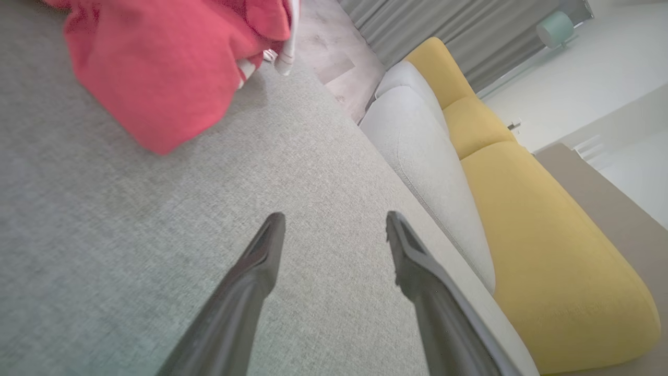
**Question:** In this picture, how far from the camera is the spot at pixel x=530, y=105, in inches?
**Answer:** 83.8 inches.

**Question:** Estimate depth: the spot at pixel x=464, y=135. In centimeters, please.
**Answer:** 178.0 centimeters.

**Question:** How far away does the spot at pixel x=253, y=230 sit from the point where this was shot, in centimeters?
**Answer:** 15.6 centimeters.

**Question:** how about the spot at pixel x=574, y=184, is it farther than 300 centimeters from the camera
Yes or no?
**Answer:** No.

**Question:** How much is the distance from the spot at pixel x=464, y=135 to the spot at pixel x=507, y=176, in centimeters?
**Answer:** 68.1 centimeters.

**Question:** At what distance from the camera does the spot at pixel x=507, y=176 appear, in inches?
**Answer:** 47.1 inches.

